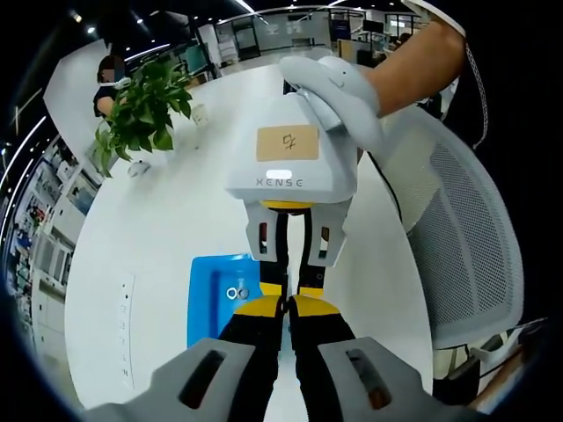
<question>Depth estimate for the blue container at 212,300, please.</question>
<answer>approximately 262 mm</answer>
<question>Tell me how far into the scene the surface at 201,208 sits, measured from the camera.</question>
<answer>approximately 382 mm</answer>
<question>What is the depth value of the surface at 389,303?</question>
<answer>approximately 222 mm</answer>
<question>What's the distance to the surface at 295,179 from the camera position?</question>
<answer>approximately 72 mm</answer>
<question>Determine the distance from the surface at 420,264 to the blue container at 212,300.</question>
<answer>approximately 389 mm</answer>
